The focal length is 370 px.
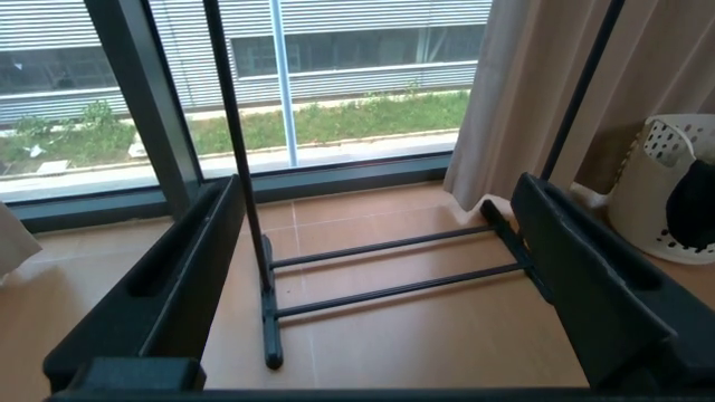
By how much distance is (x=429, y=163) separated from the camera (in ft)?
4.577

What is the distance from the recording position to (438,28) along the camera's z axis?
1.119 metres

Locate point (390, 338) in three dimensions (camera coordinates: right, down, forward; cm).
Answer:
(8.8, 33.8, 89.0)

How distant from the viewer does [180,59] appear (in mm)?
1048

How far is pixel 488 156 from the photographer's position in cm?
111.0

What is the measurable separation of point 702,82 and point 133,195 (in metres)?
1.846

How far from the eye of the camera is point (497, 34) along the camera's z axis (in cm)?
95.4

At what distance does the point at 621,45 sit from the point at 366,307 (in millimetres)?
978

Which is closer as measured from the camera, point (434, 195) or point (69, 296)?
point (69, 296)

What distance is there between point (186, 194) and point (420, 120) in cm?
83.4

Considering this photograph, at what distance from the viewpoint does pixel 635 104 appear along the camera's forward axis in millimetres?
1135

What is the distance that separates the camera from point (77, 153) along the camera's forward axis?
1.127 metres

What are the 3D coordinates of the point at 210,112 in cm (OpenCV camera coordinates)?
(-46.0, -28.4, 116.5)

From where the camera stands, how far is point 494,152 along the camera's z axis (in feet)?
3.666

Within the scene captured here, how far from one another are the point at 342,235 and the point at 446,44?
69.4 cm

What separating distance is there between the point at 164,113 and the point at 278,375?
74.6 cm

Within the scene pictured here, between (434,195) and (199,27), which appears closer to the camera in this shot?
(199,27)

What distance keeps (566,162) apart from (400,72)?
0.595m

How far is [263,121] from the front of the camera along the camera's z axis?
1.217m

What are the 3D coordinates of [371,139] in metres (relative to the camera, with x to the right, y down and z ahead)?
(0.063, -0.227, 1.341)
